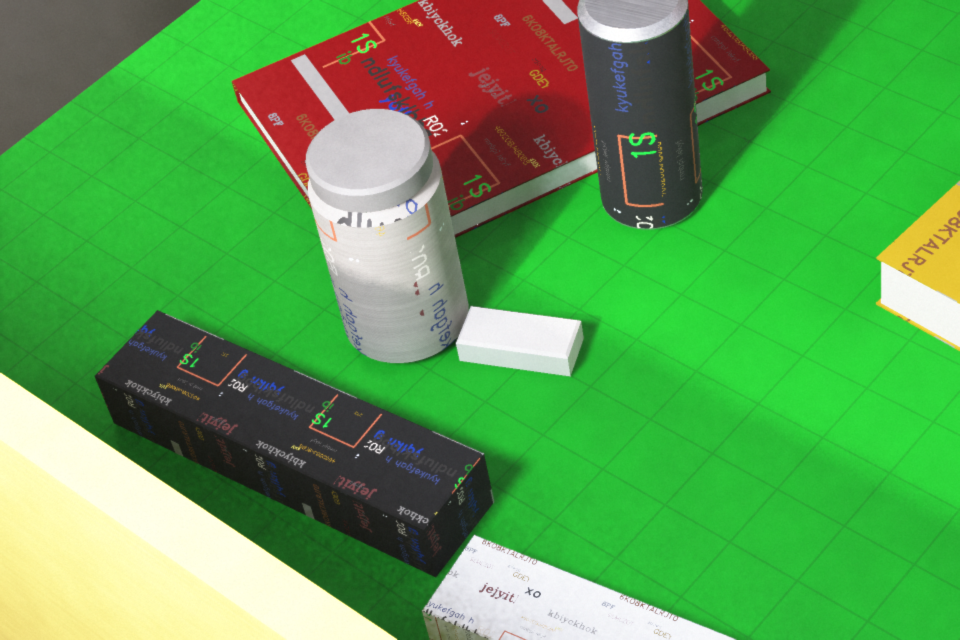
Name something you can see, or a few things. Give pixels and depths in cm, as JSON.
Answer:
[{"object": "can", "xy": [642, 109], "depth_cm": 100.5}, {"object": "block", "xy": [520, 341], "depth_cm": 100.9}]

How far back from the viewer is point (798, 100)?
3.681 ft

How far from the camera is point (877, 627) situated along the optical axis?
0.891 m

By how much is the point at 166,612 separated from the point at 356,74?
516 mm

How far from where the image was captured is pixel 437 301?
1003 millimetres

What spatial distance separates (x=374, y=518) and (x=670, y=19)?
0.273m

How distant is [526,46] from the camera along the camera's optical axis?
1.157 meters

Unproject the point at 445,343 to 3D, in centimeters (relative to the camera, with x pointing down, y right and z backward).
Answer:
(1.2, -1.7, -102.4)

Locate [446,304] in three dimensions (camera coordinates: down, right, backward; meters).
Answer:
(-0.008, -0.016, -1.009)

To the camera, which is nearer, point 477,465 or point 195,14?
point 477,465

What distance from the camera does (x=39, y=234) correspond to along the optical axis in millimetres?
1131

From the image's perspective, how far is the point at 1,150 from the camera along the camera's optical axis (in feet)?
4.853

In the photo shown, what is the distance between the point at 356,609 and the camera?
934 mm

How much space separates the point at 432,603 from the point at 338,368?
0.607ft

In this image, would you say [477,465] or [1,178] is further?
[1,178]

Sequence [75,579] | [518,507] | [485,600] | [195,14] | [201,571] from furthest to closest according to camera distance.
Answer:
[195,14] → [518,507] → [485,600] → [75,579] → [201,571]

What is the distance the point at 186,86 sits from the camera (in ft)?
3.937

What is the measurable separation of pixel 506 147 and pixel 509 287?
8.9 centimetres
